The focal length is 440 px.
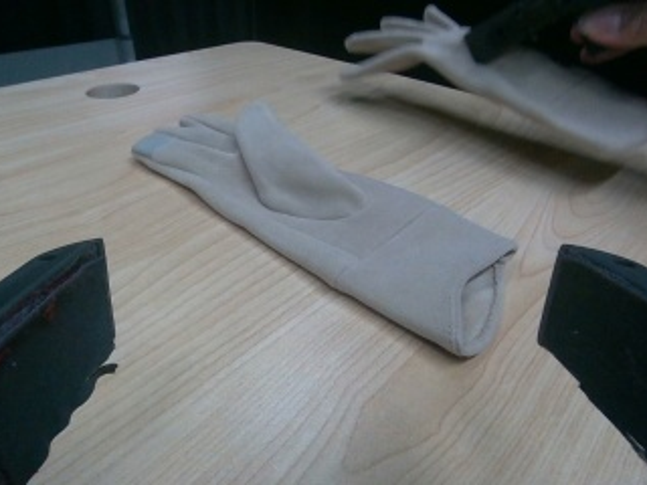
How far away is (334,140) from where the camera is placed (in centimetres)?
33.1

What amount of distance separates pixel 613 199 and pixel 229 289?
0.237 m

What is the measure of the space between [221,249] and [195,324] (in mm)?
51

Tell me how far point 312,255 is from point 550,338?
0.433ft

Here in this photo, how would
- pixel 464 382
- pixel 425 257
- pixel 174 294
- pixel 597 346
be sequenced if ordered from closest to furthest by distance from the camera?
pixel 597 346 → pixel 464 382 → pixel 174 294 → pixel 425 257

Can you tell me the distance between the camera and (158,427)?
136 mm

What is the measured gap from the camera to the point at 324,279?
0.664 ft

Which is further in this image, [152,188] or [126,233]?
[152,188]

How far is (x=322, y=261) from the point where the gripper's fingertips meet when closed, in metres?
0.096

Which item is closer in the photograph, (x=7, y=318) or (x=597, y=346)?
(x=7, y=318)

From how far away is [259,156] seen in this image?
0.261 meters

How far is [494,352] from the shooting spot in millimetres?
174

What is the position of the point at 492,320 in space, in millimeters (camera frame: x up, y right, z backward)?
(-32, 69, -186)

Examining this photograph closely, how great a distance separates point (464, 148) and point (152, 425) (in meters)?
0.280

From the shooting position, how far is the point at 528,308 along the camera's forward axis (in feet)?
0.640

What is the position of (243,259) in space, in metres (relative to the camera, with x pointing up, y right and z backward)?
(-0.008, -0.039, -0.210)

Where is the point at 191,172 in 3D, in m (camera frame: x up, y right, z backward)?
(0.044, -0.084, -0.270)

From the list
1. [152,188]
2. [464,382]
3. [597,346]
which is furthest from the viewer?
[152,188]

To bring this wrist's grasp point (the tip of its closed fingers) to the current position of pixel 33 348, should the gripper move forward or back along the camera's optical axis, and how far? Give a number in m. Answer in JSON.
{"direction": "back", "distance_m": 0.053}

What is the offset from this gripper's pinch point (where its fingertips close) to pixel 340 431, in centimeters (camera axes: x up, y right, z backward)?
(-5.3, 0.6, -2.7)

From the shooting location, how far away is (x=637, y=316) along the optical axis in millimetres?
73

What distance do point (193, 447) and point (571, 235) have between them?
0.705 feet

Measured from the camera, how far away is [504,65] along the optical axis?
31.4 cm

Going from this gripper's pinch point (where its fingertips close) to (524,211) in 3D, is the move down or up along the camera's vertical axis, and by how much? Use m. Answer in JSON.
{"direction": "up", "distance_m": 0.026}

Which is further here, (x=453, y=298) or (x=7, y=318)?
(x=453, y=298)

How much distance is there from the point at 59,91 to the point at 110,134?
13.2 cm

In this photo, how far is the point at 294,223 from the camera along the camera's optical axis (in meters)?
0.237
